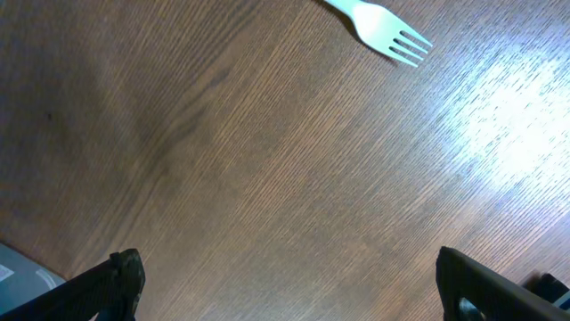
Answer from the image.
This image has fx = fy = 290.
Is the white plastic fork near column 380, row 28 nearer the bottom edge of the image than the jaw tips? no
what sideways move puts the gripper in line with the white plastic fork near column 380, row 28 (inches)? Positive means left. -2.7
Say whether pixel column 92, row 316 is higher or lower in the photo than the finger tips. lower
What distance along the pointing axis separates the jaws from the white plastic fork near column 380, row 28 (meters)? 0.154
